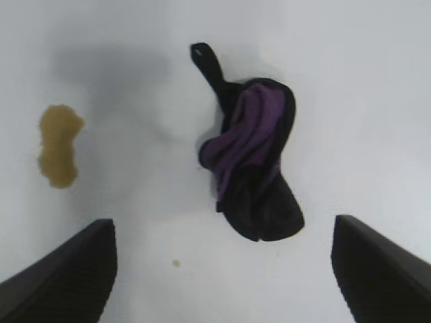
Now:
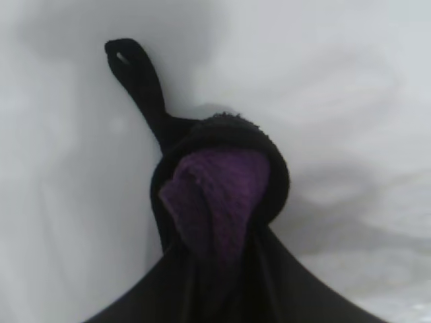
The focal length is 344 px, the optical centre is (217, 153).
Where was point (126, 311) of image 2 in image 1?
on the gripper
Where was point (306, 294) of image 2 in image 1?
on the gripper
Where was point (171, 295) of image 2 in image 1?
on the gripper
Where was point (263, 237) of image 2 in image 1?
on the gripper
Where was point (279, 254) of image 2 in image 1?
on the gripper
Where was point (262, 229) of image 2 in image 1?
on the gripper
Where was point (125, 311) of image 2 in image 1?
on the gripper
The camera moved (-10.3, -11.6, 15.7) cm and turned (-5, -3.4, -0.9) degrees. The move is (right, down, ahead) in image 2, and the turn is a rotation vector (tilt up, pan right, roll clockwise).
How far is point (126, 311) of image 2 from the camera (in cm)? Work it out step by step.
Same point in image 1: it moves with the camera, so can't triangulate
Depth ≈ 6.7 cm
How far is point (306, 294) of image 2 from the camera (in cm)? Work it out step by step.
Same point in image 1: it moves with the camera, so can't triangulate
Depth ≈ 7.3 cm
